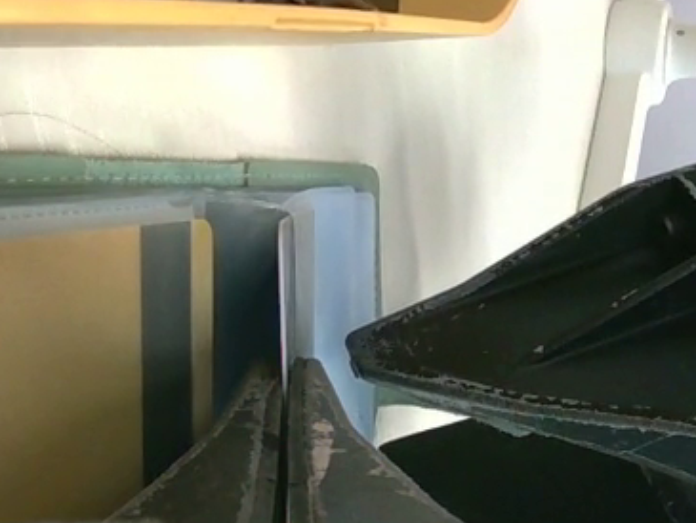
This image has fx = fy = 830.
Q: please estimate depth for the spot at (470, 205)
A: 28.2 cm
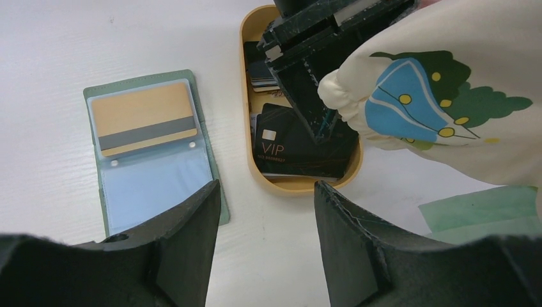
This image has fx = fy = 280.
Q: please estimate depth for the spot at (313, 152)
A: 25.1 cm
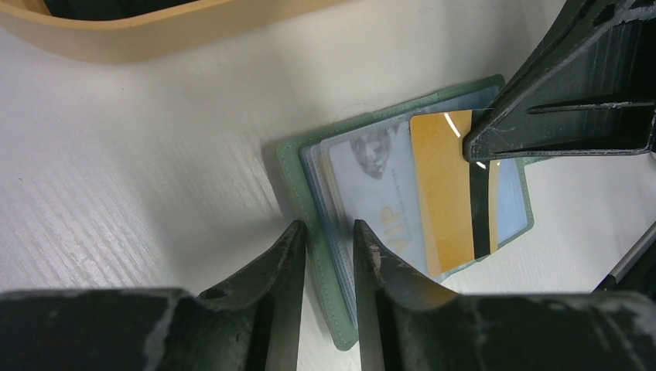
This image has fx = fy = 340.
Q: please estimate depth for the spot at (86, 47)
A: 10.3 cm
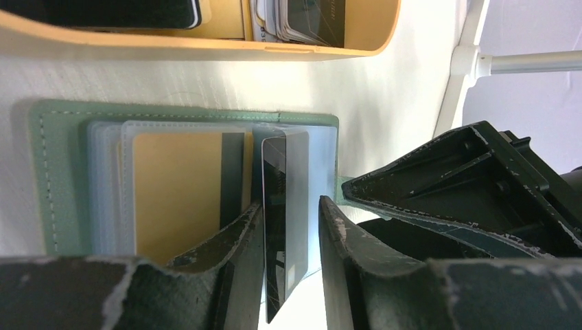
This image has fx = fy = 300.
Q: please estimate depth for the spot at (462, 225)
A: 13.7 cm
